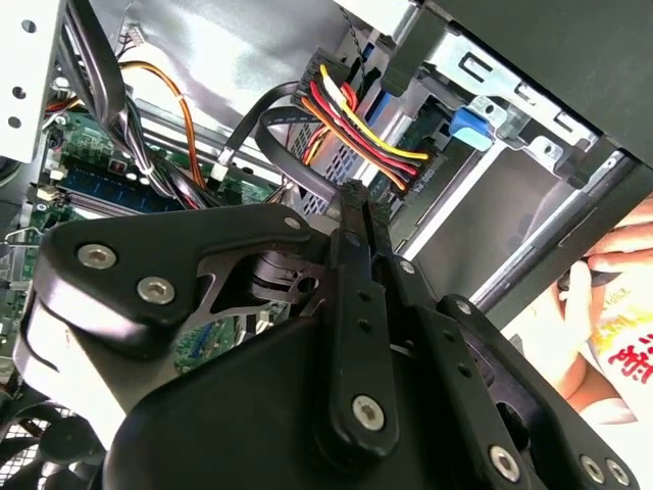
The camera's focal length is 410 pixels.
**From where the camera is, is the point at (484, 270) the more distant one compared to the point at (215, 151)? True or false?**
false

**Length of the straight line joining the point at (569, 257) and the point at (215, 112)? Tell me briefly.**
Roughly 24.1 cm in a straight line.

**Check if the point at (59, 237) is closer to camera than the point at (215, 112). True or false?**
true

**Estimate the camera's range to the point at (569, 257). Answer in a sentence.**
Its depth is about 18.4 cm.

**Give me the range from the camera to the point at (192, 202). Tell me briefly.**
25.3 cm or so.

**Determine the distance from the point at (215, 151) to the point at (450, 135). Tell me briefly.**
Close to 19.7 cm.

